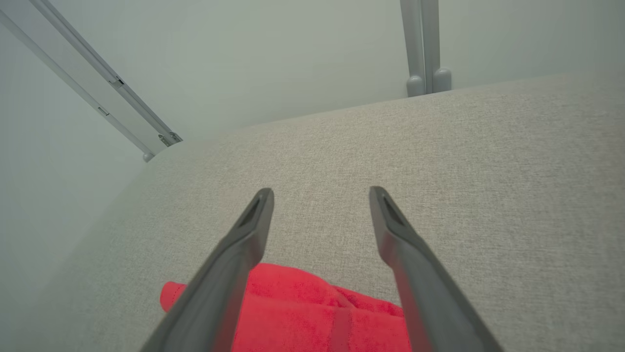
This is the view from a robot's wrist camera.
### Verify: the point at (443, 228) has smaller depth from the camera than the point at (87, 144).
Yes

### Verify: the point at (516, 202) has smaller depth from the camera than the point at (553, 261).
No

### Verify: the point at (134, 332) has smaller depth from the camera than the point at (102, 284).
Yes

### What is the distance between the camera and the point at (462, 220), in centimeters? No need to be exact.
19 cm

### What is the true 3D distance from the point at (516, 202) to the point at (462, 220), in centimeters? No need to be exact.
4 cm

